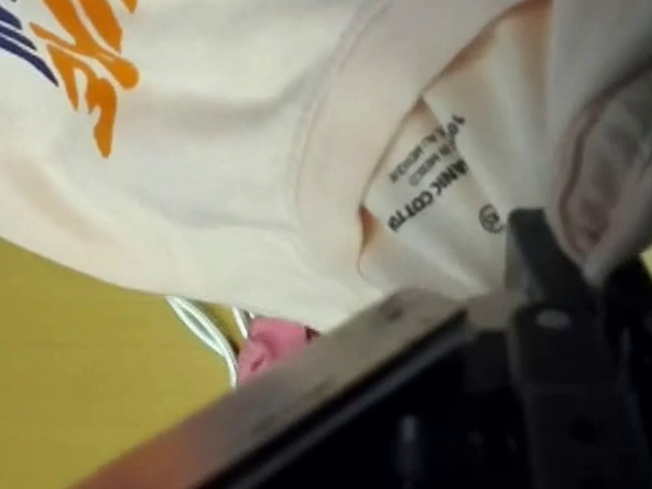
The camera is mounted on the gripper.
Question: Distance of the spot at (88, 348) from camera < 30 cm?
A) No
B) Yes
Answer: A

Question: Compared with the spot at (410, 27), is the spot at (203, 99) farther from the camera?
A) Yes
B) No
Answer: A

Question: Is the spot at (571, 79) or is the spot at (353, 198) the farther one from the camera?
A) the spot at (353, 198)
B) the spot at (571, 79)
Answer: A

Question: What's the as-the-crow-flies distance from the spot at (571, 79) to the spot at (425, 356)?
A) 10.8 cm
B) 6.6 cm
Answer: B

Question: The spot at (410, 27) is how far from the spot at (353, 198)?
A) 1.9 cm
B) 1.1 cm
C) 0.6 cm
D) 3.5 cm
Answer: D

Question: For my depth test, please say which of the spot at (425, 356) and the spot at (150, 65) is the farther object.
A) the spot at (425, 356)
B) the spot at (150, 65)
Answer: B

